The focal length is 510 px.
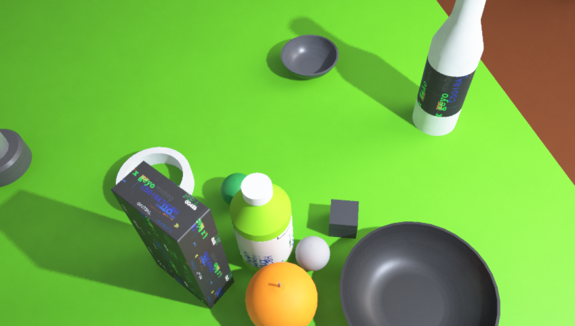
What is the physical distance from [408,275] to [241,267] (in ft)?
0.635

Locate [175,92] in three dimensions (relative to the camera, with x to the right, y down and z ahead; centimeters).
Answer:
(-16.9, -10.6, 76.2)

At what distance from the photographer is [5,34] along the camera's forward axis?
0.852m

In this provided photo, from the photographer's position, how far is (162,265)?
0.583 metres

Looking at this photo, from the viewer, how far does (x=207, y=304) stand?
22.21 inches

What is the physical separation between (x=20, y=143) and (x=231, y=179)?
29.6cm

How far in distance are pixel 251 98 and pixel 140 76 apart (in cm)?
18.2

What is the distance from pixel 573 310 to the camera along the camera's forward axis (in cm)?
55.5

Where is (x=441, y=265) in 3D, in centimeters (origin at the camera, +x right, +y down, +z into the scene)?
(17.5, 11.7, 57.9)

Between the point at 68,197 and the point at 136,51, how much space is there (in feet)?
0.896

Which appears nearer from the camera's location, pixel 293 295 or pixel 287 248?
pixel 293 295

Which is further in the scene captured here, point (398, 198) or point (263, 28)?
point (263, 28)

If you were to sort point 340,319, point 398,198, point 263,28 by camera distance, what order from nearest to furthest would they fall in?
point 340,319 → point 398,198 → point 263,28

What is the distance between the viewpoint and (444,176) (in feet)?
2.163

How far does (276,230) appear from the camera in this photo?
51.4 cm

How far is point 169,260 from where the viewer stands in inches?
20.55

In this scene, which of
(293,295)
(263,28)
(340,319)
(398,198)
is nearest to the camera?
(293,295)

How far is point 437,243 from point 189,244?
290mm

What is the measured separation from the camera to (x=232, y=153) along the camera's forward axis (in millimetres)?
693

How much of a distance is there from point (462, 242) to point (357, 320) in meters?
0.146

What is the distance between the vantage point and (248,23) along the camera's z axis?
84.4cm

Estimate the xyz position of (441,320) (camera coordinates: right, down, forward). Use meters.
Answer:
(0.167, 0.171, 0.550)
